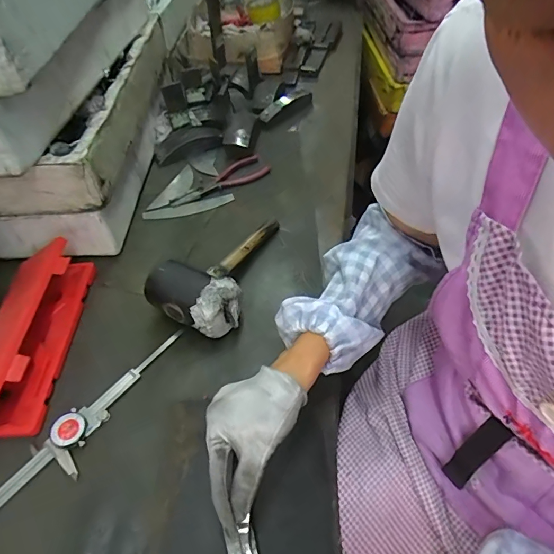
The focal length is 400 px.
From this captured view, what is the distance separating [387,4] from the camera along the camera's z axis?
128.9 centimetres

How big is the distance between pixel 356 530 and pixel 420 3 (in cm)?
126.6

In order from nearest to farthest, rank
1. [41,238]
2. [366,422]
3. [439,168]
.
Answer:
[439,168], [366,422], [41,238]

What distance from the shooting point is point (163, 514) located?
0.402m

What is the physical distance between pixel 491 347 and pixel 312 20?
4.514 ft

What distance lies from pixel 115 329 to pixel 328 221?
381mm

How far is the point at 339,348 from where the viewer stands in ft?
1.288

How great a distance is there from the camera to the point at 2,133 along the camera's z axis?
0.439 meters

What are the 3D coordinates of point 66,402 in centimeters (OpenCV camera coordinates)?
(-24.6, 14.7, 47.2)

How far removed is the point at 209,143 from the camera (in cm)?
83.4

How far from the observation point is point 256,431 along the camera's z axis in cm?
33.8

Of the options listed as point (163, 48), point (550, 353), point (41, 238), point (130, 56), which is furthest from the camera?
point (163, 48)

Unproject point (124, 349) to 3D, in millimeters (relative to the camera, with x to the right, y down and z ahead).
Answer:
(-198, 94, 524)

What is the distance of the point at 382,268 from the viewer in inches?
16.99

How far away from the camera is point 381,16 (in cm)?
134.1

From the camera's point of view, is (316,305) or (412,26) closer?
(316,305)

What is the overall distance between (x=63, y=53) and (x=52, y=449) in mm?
489

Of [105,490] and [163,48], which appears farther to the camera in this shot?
[163,48]

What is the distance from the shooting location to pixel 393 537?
1.476 feet

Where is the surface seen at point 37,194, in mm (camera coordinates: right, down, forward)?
(-316, -109, 533)

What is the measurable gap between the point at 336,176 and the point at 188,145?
30.5 cm

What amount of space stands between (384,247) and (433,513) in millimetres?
293

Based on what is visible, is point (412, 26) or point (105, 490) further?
point (412, 26)
